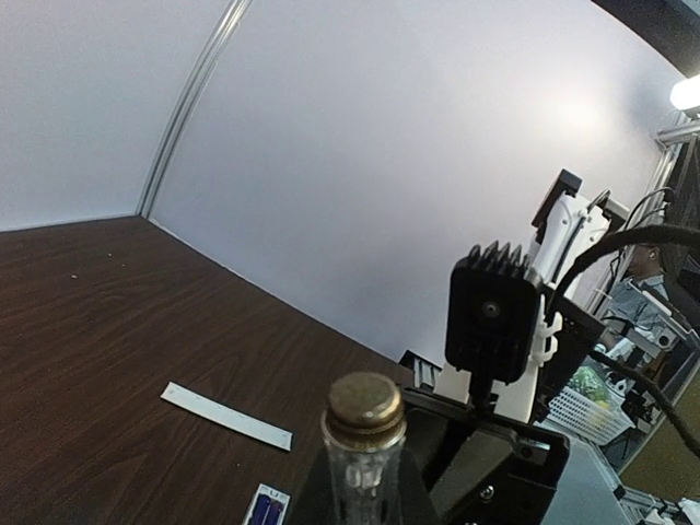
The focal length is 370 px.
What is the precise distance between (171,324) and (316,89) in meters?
0.546

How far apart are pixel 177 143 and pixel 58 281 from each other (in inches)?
19.39

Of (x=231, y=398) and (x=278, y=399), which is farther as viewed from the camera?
(x=278, y=399)

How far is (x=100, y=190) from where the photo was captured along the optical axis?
61.7 centimetres

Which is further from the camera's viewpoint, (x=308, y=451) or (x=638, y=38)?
(x=638, y=38)

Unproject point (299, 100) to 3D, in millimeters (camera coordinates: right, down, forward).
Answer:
(-127, -367, 716)

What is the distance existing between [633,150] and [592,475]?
0.718m

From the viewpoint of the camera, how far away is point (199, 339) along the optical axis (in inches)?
18.46

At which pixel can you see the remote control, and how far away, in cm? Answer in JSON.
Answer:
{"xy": [273, 492], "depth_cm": 27.9}

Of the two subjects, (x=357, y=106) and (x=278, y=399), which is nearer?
(x=278, y=399)

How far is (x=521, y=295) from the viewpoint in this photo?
12.3 cm

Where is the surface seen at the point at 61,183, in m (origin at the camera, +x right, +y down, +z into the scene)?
(-0.539, -0.164, 0.506)

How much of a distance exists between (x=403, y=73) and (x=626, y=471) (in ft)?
10.233

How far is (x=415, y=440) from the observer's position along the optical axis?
13.9 centimetres

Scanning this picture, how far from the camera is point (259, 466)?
326 millimetres

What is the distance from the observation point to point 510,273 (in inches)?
4.87

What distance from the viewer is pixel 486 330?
5.35 inches

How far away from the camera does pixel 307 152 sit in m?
0.734
